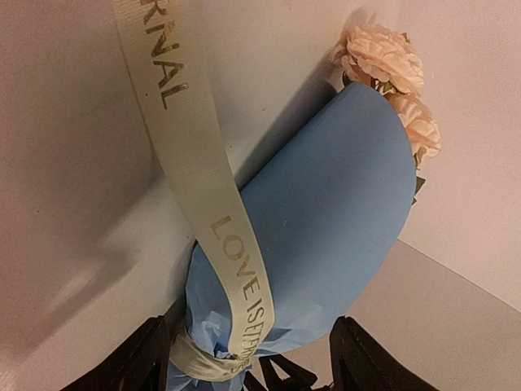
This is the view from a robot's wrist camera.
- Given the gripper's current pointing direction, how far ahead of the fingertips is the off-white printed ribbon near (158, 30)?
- Approximately 1.6 cm
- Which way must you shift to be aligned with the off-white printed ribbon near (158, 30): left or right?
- Left
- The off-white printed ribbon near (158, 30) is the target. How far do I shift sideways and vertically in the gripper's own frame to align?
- Left 2.7 cm / up 9.9 cm
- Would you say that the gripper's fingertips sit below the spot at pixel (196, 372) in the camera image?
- No
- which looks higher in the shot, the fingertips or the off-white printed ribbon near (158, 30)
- The off-white printed ribbon near (158, 30)
